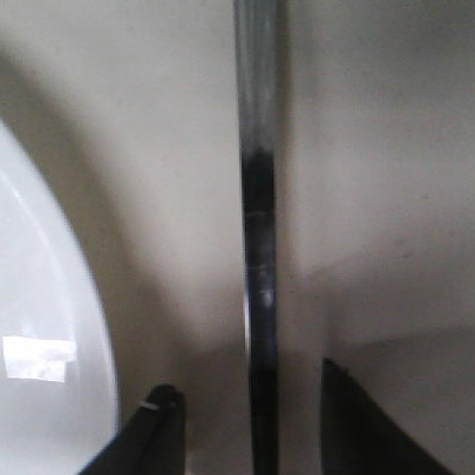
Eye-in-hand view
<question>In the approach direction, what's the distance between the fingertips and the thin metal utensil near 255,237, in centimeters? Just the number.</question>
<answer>2.2</answer>
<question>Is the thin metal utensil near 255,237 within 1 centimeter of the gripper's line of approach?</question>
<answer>nope</answer>
